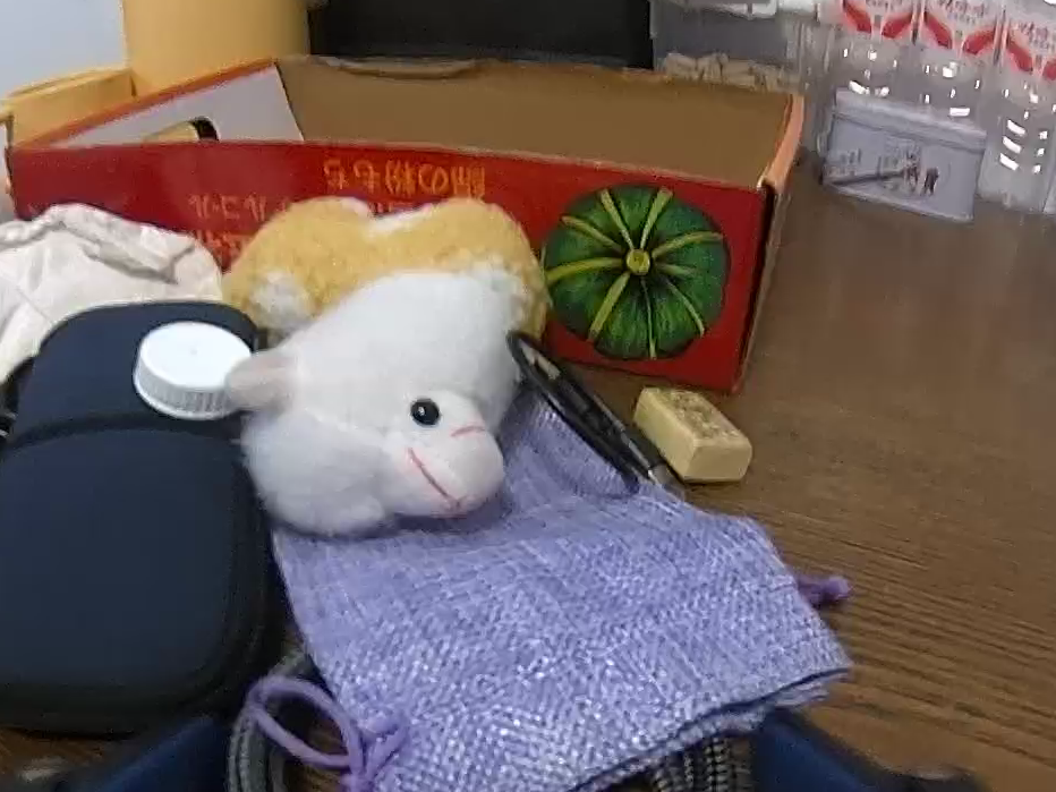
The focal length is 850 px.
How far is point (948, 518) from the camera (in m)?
0.220
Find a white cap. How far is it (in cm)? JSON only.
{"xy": [192, 374], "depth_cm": 19.2}
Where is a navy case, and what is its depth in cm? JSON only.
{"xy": [112, 544], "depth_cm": 16.5}
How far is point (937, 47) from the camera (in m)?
0.468
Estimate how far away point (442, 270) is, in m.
0.216
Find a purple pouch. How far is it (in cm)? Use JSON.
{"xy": [543, 623], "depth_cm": 15.8}
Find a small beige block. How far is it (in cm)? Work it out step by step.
Location: (696, 431)
Edge pixels: (643, 388), (737, 483)
Size in the image = √((737 − 643)² + (483 − 388)²) = 134 px
Real size ≈ 3.9 cm
Distance = focal length × real size / size in the image = 850 × 3.9 / 134 = 24.7 cm
